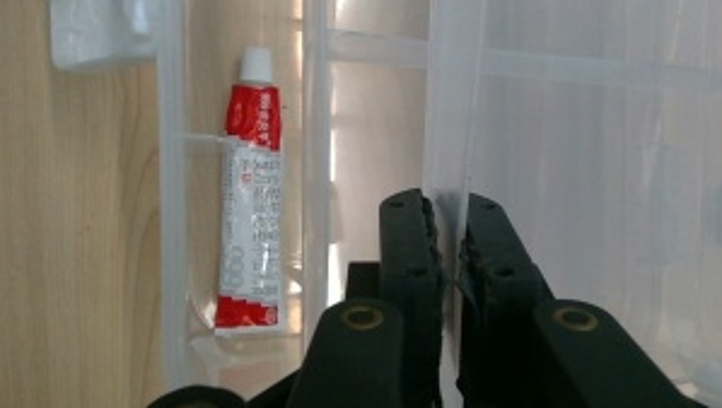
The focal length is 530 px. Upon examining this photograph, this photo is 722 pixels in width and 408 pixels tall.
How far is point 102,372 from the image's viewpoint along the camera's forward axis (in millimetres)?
247

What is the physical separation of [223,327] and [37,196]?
99 millimetres

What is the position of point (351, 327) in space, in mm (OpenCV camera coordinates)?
(-1, 16, 69)

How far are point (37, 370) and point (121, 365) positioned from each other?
0.110 feet

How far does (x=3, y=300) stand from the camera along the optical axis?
0.233 metres

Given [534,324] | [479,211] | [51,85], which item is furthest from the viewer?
[51,85]

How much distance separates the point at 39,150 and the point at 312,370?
22.3 cm

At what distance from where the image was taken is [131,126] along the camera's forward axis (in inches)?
9.69

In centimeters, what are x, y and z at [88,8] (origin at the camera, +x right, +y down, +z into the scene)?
(-9.3, -6.7, 18.4)

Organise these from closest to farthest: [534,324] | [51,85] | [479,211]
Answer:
1. [534,324]
2. [479,211]
3. [51,85]

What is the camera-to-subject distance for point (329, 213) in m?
0.269

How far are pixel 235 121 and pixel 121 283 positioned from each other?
3.59 inches

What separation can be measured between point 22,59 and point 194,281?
12.1 cm

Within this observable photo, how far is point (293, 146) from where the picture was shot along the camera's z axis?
0.869 feet

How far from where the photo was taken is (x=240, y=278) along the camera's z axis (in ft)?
0.825

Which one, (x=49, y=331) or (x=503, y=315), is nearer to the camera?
(x=503, y=315)

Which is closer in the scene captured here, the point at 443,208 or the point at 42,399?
the point at 443,208

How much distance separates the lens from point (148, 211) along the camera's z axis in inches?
9.85

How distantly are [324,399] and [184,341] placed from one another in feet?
0.720

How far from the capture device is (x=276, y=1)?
26.0 cm

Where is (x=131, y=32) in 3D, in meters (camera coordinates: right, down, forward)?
(-0.066, -0.050, 0.154)

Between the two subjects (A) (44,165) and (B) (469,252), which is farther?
(A) (44,165)

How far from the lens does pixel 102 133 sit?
0.795 feet
